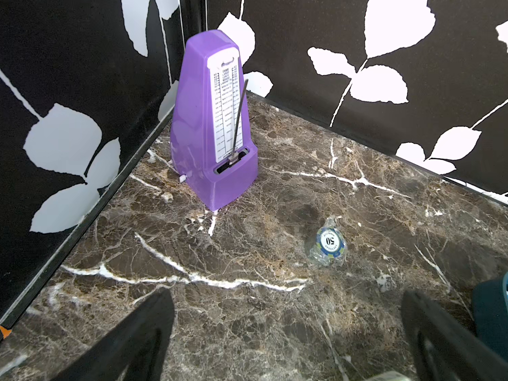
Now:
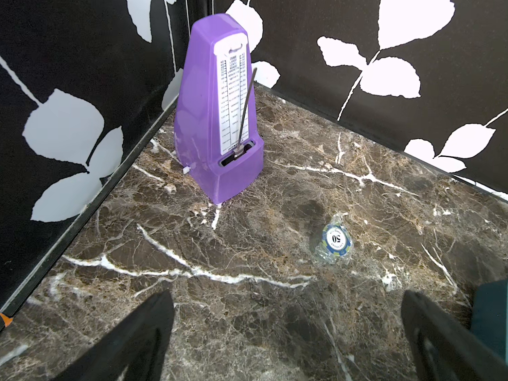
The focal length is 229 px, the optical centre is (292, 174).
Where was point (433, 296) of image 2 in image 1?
[428, 295]
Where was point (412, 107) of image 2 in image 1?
[401, 112]
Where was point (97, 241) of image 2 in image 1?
[96, 250]
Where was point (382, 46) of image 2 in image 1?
[369, 55]
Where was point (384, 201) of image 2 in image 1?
[377, 204]
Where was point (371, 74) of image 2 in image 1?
[360, 82]
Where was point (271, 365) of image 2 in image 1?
[269, 368]
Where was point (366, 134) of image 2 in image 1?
[358, 139]
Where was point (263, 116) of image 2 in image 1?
[257, 124]
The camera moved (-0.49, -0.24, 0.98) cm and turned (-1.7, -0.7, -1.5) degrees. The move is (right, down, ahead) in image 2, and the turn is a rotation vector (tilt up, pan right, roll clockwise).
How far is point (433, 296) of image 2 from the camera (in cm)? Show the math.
Match in image 1: (428, 295)
Lens distortion: small, but non-square pixels can throw off triangulation
Estimated depth ~ 34.6 cm
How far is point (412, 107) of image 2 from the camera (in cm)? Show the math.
Match in image 1: (401, 112)
Lens distortion: small
Without the rotation = (401, 112) rotated by (1.7, 0.7, 1.5) degrees = (407, 107)
Disparity in x = 407 - 412 = -5 px, too small to triangulate
Estimated depth ~ 42.7 cm
